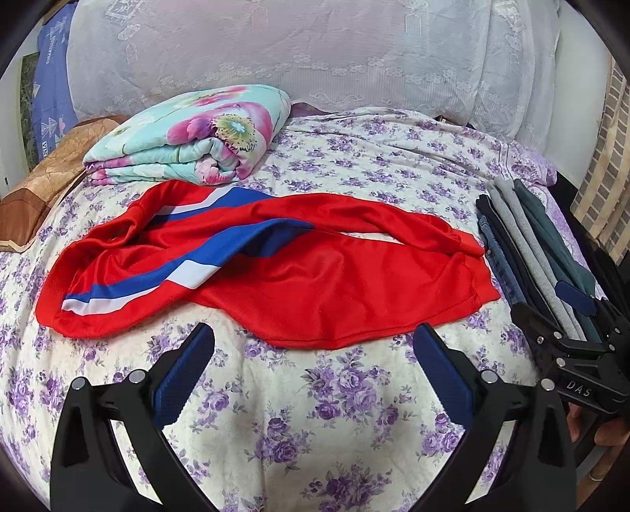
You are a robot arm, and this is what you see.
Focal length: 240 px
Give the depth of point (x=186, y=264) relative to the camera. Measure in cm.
20.9 centimetres
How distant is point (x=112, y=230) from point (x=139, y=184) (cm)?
20.8 centimetres
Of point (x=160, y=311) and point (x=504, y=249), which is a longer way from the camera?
point (x=504, y=249)
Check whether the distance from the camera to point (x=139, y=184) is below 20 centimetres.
no
